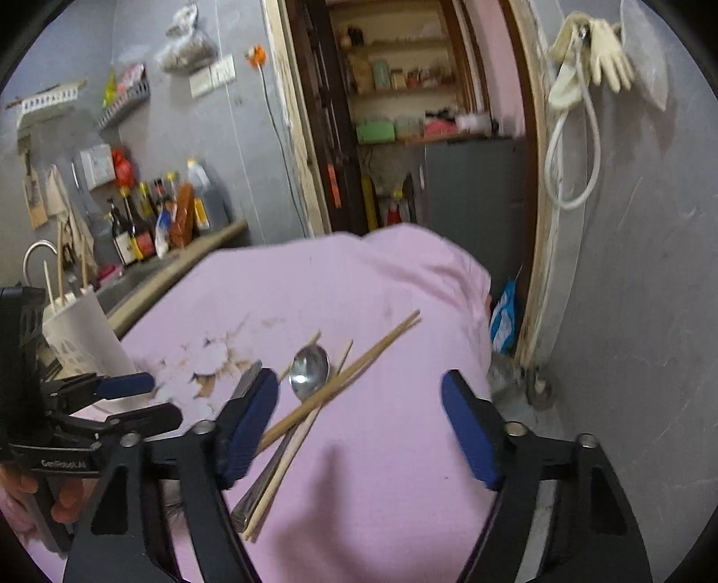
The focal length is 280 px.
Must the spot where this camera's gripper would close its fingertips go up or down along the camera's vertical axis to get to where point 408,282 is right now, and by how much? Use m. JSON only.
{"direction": "up", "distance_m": 0.055}

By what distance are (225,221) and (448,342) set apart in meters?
0.784

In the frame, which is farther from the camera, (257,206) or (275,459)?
(257,206)

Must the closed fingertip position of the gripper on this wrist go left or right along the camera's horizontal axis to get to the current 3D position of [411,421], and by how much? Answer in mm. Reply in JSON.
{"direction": "right", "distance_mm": 35}

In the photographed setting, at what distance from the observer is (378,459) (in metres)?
0.148

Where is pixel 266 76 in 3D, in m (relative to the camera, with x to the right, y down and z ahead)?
(-0.253, -0.627, 0.556)

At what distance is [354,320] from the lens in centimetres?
27.3

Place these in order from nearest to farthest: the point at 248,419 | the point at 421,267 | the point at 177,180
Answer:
the point at 248,419
the point at 421,267
the point at 177,180

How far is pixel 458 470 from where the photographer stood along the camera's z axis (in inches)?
5.13

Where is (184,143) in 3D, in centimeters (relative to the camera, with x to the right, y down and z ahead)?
(-57.3, -52.1, 68.0)

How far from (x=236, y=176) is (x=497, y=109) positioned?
1.457 m

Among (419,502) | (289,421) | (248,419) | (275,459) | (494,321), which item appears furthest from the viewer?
(494,321)

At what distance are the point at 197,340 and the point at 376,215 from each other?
1.698 metres

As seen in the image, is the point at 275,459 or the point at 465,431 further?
the point at 275,459

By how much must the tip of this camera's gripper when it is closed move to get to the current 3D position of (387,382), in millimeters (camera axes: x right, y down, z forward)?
(22, 25, 70)

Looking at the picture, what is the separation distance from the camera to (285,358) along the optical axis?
24.6cm

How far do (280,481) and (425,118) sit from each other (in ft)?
6.605

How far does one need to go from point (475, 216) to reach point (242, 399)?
1171 mm

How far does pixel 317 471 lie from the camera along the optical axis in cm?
14.7

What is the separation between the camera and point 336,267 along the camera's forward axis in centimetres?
36.9

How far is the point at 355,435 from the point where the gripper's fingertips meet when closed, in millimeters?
64

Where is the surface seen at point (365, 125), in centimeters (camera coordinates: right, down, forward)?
(6.2, -117.8, 159.9)

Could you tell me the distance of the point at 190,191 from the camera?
67.3 cm

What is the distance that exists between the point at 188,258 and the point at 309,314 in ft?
1.621

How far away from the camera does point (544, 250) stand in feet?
2.361

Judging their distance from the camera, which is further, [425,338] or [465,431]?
[425,338]

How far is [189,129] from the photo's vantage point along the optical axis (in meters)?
0.650
